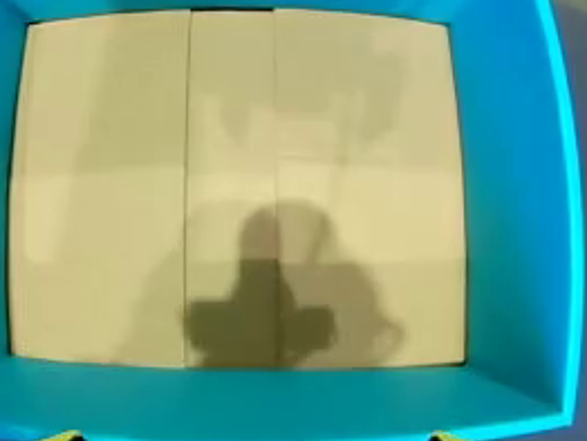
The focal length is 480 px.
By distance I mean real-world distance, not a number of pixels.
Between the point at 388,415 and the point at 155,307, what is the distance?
7.23 inches

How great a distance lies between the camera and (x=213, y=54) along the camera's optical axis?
347 mm

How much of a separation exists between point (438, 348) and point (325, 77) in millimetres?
223

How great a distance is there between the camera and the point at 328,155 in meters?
0.35

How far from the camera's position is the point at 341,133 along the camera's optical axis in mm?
349

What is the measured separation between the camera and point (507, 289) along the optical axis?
285mm

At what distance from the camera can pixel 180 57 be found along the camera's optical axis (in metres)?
0.34

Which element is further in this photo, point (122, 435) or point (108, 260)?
point (108, 260)

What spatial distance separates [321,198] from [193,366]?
153 mm

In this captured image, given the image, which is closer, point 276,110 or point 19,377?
point 19,377

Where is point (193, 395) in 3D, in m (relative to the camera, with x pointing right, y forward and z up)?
(-0.059, 0.263, -0.104)

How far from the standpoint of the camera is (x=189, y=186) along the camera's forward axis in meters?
0.34

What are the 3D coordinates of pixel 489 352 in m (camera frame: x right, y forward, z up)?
(0.139, 0.303, -0.090)

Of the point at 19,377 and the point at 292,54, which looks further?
the point at 292,54

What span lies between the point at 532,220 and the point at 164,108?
265 millimetres

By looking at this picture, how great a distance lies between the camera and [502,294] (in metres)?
0.29

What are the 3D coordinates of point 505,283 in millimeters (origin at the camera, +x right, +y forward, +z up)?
(139, 287, -39)

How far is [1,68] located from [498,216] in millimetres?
378

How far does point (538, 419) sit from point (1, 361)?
355mm

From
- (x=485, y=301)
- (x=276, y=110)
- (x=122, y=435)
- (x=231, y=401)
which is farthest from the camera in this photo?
(x=276, y=110)

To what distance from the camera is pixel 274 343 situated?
1.087ft

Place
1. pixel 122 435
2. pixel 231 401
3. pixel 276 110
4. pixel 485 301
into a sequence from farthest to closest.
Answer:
1. pixel 276 110
2. pixel 485 301
3. pixel 231 401
4. pixel 122 435

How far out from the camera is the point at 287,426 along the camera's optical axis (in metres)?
0.22
